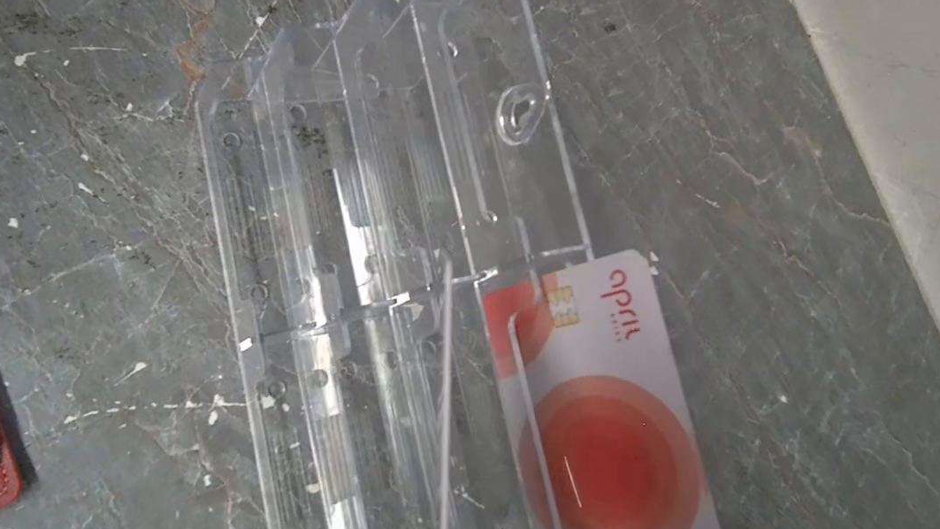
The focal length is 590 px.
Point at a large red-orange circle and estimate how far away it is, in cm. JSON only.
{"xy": [622, 461], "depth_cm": 17.9}
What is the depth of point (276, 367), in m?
0.239
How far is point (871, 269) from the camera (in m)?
0.393
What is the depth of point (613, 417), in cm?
18.1
